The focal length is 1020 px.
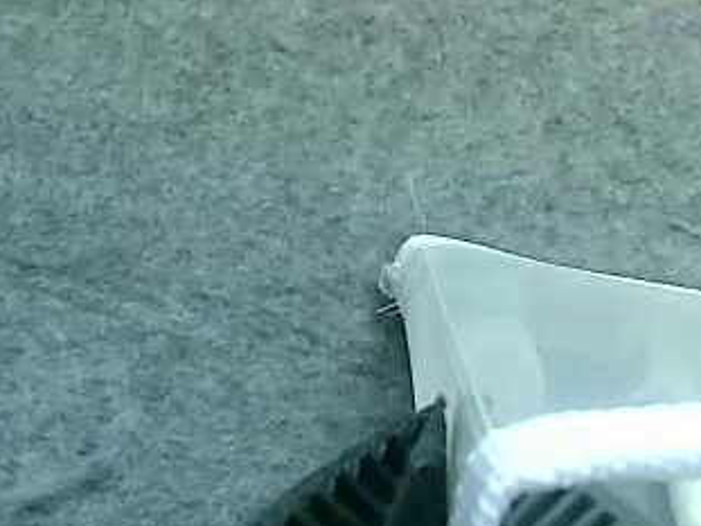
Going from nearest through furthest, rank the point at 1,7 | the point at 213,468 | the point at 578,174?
the point at 213,468
the point at 578,174
the point at 1,7

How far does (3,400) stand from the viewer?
12.04 inches

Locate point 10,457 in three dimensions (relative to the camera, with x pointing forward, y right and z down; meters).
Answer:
(0.301, -0.095, 0.055)

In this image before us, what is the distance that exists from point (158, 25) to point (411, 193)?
3.89 inches

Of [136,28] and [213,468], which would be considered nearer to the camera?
[213,468]

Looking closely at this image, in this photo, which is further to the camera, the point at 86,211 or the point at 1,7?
the point at 1,7

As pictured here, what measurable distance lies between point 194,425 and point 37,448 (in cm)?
4.3

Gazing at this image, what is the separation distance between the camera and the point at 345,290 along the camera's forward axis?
0.312 meters

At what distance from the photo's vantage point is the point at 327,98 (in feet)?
1.089

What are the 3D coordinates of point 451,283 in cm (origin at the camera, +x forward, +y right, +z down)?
(29.1, 2.9, 0.6)

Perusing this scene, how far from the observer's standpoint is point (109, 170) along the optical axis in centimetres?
32.7

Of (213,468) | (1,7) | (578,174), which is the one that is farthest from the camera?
(1,7)

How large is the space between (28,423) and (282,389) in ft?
0.234

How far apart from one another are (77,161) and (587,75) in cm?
16.4

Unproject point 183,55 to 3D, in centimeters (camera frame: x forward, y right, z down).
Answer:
(33.8, -5.3, -6.6)

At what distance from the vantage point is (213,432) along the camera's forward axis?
0.300m

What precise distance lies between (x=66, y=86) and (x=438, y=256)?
0.130 m

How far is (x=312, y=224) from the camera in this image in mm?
319

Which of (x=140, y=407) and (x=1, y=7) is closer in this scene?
(x=140, y=407)

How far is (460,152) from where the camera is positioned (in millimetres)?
324

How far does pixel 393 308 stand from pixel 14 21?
0.153m

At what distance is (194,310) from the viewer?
1.023 ft

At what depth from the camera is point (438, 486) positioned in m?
0.128
